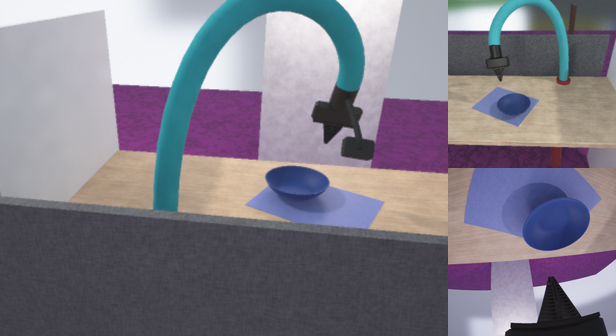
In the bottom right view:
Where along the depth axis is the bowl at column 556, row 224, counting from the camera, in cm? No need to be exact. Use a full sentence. From the lens, the bowl at column 556, row 224 is about 27 centimetres away.
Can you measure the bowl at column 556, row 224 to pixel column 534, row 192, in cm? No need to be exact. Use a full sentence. The straight-line distance between the bowl at column 556, row 224 and pixel column 534, row 192 is 11 centimetres.
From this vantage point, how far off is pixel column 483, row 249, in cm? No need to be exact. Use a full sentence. In this image, the depth of pixel column 483, row 249 is roughly 31 centimetres.
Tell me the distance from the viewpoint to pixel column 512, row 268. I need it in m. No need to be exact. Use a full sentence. The estimated depth of pixel column 512, row 268 from the camera is 1.96 metres.
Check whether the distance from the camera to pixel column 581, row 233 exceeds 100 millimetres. yes
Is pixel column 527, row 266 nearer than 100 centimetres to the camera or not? no
